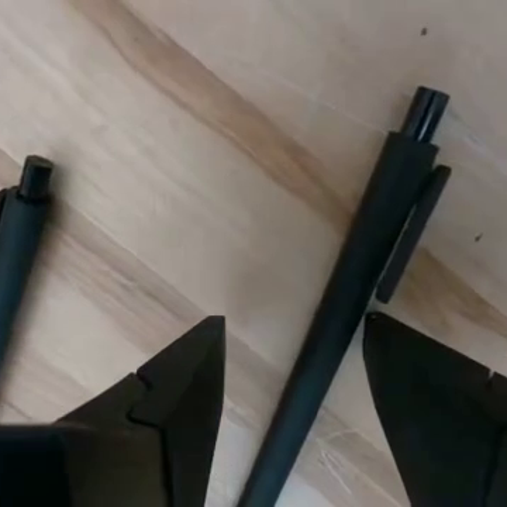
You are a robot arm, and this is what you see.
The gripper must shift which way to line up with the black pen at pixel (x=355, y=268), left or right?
Right.

